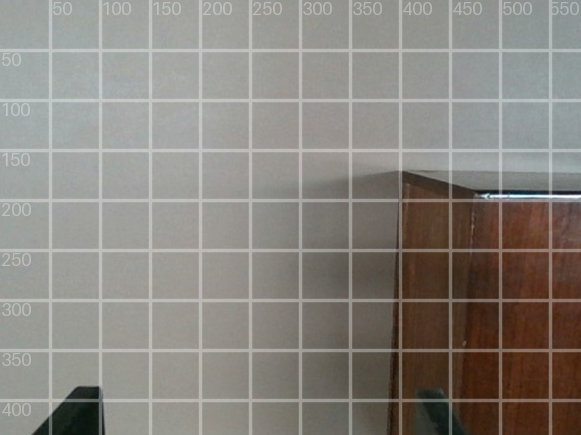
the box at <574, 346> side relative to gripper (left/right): right
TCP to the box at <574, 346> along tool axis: 22.9 cm
